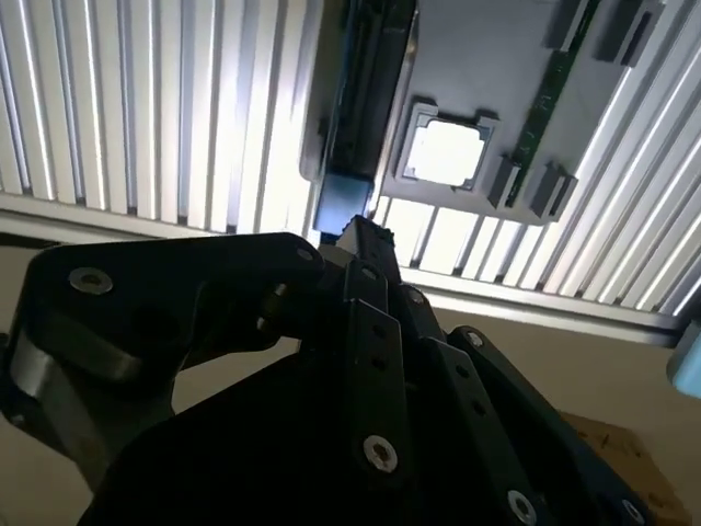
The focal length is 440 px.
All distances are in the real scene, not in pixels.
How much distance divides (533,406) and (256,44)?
27.7 centimetres

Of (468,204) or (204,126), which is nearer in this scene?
(204,126)

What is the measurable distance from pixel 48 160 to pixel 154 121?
9.5 cm

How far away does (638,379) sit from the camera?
469 millimetres

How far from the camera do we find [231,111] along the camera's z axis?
1.012ft

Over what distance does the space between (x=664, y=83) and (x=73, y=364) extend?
1.241 ft

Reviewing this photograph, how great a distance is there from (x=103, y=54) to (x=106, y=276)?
0.284 m

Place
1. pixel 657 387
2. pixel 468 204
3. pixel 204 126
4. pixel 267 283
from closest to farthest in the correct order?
pixel 267 283, pixel 204 126, pixel 468 204, pixel 657 387

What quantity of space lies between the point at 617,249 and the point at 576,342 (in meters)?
0.117

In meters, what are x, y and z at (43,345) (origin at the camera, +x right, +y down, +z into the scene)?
(-0.047, 0.013, 0.067)

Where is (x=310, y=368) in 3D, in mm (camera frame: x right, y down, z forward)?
(-8, 21, 86)

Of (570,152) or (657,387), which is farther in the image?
(657,387)

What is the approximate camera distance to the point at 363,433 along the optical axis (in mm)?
68

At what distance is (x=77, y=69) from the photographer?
0.294 metres

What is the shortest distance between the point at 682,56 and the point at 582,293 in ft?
0.651

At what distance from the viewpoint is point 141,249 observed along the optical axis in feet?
0.281

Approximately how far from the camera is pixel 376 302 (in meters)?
0.110

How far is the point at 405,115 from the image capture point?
0.986 feet

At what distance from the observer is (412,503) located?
2.46 inches

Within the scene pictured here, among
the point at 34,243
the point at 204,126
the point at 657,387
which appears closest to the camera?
the point at 204,126

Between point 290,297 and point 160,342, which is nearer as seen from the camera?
point 160,342

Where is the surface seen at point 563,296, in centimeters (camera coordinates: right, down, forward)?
(19.6, 3.3, 39.3)

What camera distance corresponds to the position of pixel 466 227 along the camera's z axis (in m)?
0.356
